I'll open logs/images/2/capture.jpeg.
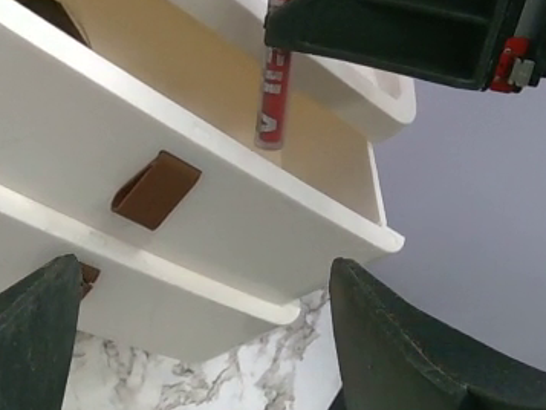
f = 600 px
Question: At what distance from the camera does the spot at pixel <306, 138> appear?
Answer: roughly 35.2 centimetres

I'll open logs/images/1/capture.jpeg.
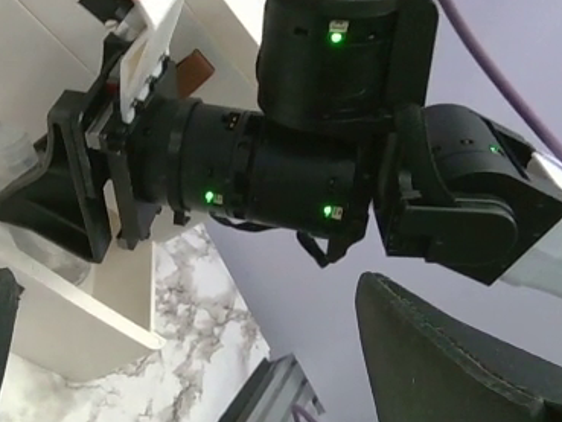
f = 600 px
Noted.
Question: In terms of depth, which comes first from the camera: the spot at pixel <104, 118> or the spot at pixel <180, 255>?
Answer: the spot at pixel <104, 118>

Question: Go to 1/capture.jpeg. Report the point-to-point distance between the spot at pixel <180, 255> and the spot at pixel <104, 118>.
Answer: roughly 43.9 centimetres

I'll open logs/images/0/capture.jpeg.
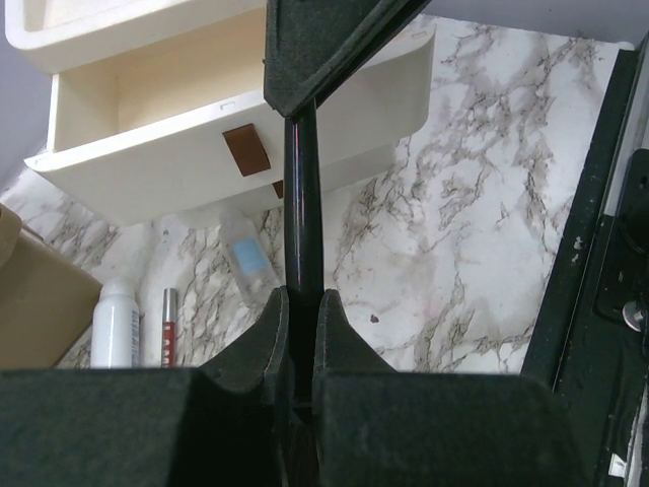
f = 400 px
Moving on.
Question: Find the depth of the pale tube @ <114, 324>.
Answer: roughly 40.0 centimetres

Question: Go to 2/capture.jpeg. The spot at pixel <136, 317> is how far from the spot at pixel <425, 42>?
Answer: roughly 20.0 centimetres

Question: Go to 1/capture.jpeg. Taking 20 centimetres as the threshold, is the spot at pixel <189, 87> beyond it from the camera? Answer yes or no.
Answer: yes

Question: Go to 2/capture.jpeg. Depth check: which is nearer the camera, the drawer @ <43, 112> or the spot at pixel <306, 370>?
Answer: the drawer @ <43, 112>

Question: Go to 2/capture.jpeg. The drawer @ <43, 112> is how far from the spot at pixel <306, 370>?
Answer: roughly 42.4 centimetres

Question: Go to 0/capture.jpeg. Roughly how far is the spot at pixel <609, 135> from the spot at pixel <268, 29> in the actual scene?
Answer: roughly 46.7 centimetres

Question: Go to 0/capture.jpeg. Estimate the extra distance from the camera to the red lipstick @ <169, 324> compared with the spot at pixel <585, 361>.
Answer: roughly 7.1 centimetres

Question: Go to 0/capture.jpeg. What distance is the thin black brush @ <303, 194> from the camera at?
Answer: roughly 14.2 centimetres

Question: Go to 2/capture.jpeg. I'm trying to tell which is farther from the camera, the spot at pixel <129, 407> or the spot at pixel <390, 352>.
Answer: the spot at pixel <129, 407>

